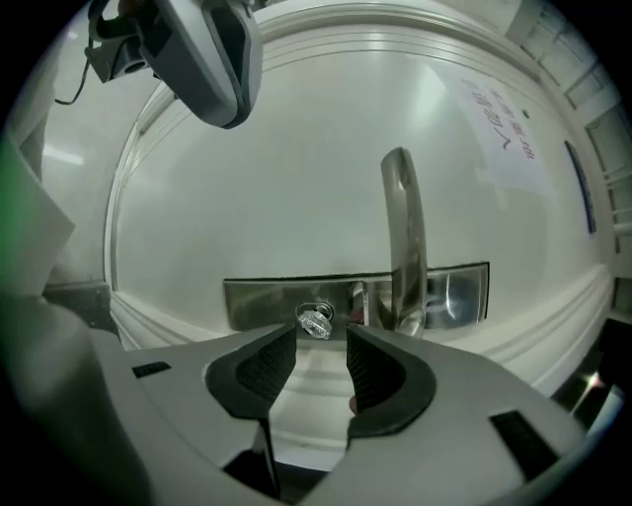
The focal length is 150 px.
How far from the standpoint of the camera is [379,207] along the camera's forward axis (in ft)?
0.48

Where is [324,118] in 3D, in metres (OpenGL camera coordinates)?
(0.009, 0.181, -0.160)

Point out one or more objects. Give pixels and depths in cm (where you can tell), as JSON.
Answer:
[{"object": "steel lock plate", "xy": [268, 297], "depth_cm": 16.2}, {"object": "lever handle", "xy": [404, 238]}, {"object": "small silver key", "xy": [314, 323]}]

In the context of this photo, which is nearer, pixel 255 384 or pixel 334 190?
pixel 255 384

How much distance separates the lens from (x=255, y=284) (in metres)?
0.17

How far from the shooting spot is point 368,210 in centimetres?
15.0

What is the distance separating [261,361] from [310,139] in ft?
0.73

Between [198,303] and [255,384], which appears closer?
[255,384]

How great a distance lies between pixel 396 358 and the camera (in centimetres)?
5.2

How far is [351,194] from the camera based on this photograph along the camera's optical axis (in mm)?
154

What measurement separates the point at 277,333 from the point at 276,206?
0.14 m

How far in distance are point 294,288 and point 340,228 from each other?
0.08 m

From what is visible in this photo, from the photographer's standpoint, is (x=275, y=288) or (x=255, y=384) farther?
(x=275, y=288)

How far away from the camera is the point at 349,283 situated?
0.14 metres

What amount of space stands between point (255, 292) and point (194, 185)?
0.22m

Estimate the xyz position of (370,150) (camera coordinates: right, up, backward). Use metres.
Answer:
(0.062, 0.120, -0.149)

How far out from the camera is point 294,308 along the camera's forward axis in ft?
0.51

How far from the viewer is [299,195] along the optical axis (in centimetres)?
16.5
